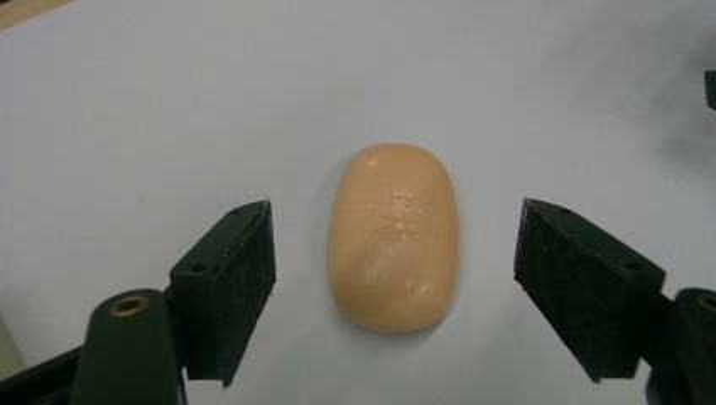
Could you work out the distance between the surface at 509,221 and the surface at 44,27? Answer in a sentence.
The segment joining the surface at 509,221 and the surface at 44,27 has a length of 13.1 inches.
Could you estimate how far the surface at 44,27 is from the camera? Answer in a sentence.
Seen from the camera, the surface at 44,27 lies at a depth of 10.1 inches.
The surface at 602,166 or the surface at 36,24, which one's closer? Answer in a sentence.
Of the surface at 36,24 and the surface at 602,166, the shallower in depth is the surface at 602,166.
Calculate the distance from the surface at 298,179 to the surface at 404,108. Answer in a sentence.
The Euclidean distance from the surface at 298,179 to the surface at 404,108 measures 3.1 inches.
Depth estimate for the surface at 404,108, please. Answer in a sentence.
From where the picture was taken, the surface at 404,108 is about 8.6 inches away.
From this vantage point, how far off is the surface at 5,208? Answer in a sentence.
The surface at 5,208 is at a depth of 7.4 inches.
